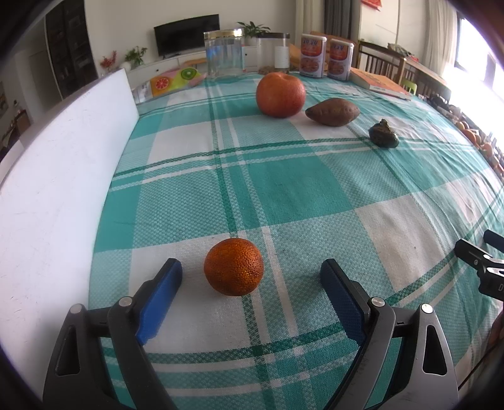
> 1.4cm wide hole, the small orange at (x=233, y=266) pass or not
Return a boolean.
false
> how far is it the red apple at (x=280, y=93) to the brown sweet potato at (x=333, y=111)
In cm, please.
6.9cm
